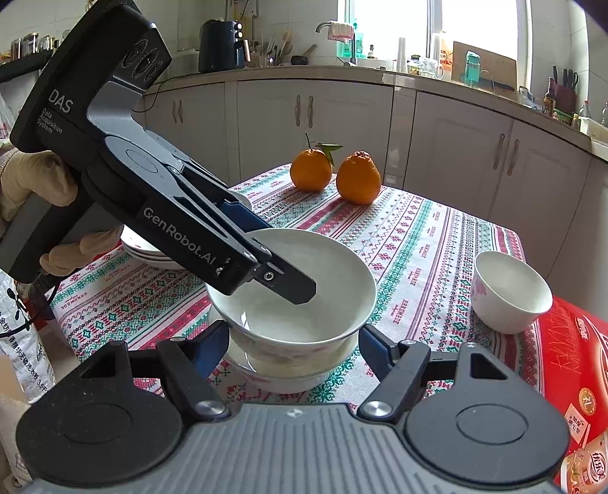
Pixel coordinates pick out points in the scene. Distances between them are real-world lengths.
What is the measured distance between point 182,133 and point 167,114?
0.200 m

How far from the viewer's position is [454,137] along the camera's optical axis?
2.797 ft

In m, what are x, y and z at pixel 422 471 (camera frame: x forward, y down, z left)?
(0.035, 0.036, -0.022)

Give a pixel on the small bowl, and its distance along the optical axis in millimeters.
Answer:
(509, 292), 275 millimeters

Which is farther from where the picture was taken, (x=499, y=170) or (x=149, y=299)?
(x=499, y=170)

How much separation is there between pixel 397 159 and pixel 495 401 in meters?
1.118

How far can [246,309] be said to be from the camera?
0.588 ft

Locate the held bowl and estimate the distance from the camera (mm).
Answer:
(339, 291), 186 mm

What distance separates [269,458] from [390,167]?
3.789 ft

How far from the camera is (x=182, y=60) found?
4.246 feet

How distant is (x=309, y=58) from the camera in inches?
53.37

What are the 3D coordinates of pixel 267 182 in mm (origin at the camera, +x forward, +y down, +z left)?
(560, -159, 57)

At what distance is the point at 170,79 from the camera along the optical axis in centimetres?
130.1

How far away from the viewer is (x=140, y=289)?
295 mm

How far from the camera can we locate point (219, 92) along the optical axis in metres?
1.227

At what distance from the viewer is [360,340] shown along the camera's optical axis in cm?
13.1

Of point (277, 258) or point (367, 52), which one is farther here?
point (367, 52)

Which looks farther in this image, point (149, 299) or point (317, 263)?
point (149, 299)

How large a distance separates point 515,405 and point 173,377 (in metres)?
0.090
